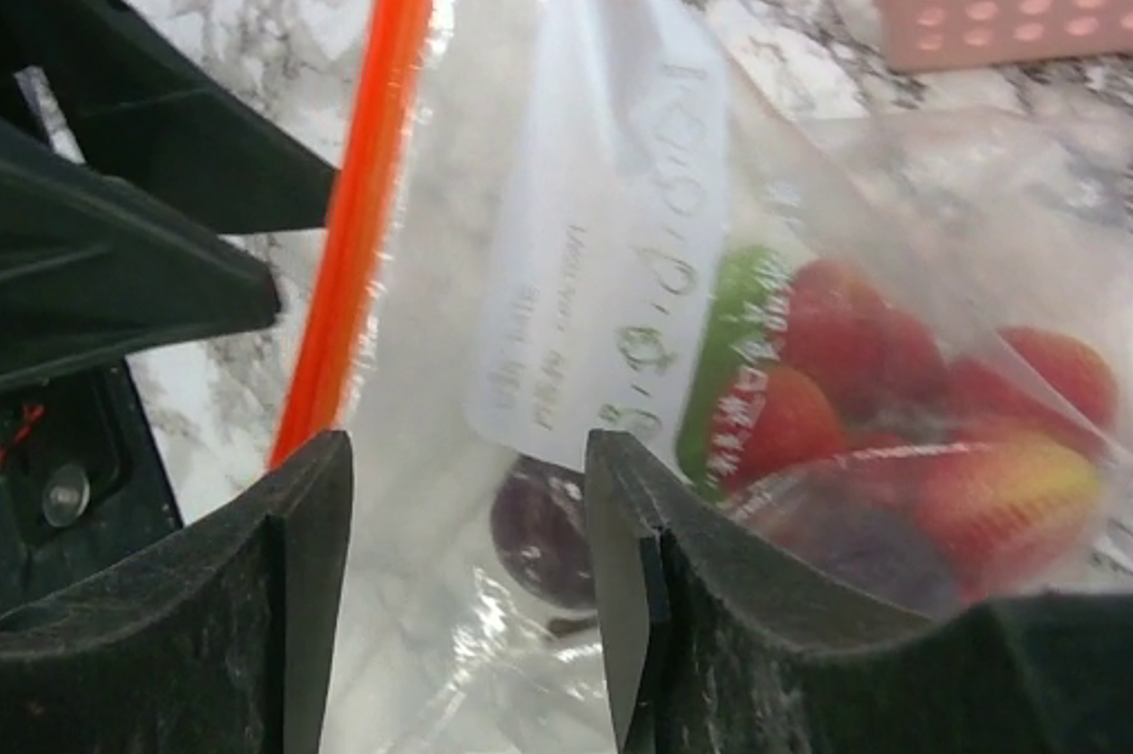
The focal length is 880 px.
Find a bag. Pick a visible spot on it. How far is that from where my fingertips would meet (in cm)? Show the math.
Where the fingertips would meet: pixel (467, 444), depth ≈ 14.9 cm
Bag: pixel (864, 337), depth ≈ 19.8 cm
Forward = object depth − fingertip depth = 19.8 − 14.9 = 4.9 cm
Right of the fingertips ≈ 8.7 cm
Down from the fingertips ≈ -1.8 cm
Total distance = √(forward² + right² + down²) = √(4.9² + 8.7² + (-1.8)²) = 10.1 cm
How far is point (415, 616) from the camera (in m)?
0.342
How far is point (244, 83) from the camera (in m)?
0.470
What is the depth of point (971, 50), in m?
0.300
